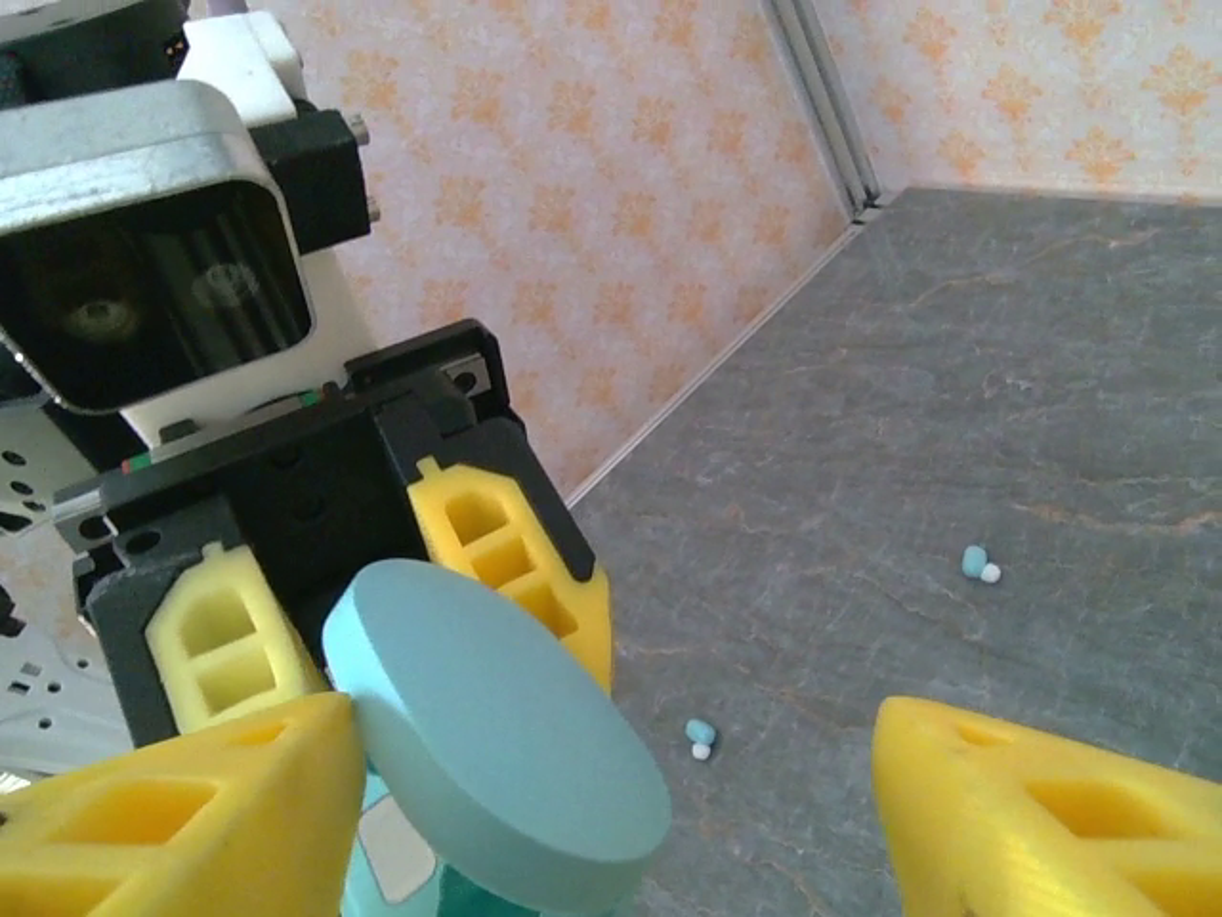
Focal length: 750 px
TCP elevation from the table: 37.2 cm
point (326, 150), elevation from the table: 43.5 cm
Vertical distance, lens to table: 44.7 cm
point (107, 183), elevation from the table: 45.0 cm
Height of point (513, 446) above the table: 37.4 cm
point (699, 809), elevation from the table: 0.0 cm
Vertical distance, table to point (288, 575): 37.5 cm
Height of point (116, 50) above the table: 47.0 cm
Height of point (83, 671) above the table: 29.3 cm
